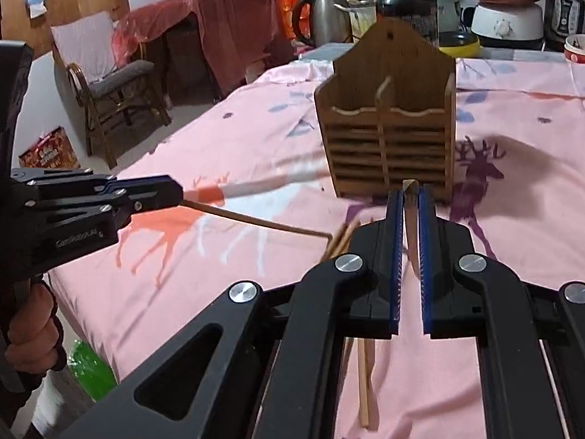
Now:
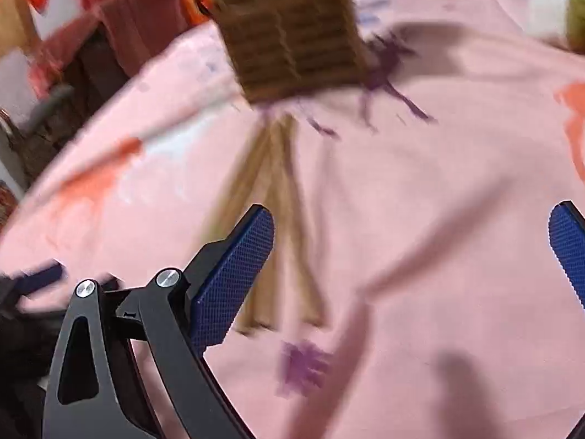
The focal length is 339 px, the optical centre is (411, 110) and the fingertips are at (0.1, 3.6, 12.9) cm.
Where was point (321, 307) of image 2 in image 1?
[372, 415]
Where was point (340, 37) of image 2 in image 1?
[436, 160]
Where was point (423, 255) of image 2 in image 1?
[461, 401]
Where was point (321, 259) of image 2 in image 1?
[381, 379]
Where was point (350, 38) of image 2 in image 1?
[445, 161]
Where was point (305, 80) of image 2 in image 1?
[395, 188]
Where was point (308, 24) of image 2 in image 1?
[408, 143]
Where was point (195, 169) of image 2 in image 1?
[274, 244]
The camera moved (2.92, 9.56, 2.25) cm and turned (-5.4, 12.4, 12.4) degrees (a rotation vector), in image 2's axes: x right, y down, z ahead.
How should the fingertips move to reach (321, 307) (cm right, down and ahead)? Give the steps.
Same point in image 1: (372, 415)
Lens distortion: too large to triangulate
Depth by eye: about 15.4 cm
Right of the camera: about -4.8 cm
Down from the camera: about 10.5 cm
Offset = (right, down, depth) - fingertips = (-4.8, 10.5, 15.4) - (0.1, 3.6, 12.9) = (-4.9, 6.9, 2.5) cm
Would closing now pinch that exact spot? no
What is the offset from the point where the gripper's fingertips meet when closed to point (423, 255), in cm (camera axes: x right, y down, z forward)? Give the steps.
Same point in image 1: (461, 401)
Lens distortion: too large to triangulate
Depth by eye: about 17.5 cm
Right of the camera: about 0.7 cm
Down from the camera: about 8.0 cm
Offset = (right, down, depth) - fingertips = (0.7, 8.0, 17.5) - (0.1, 3.6, 12.9) = (0.6, 4.4, 4.6) cm
Would closing now pinch that exact spot? no
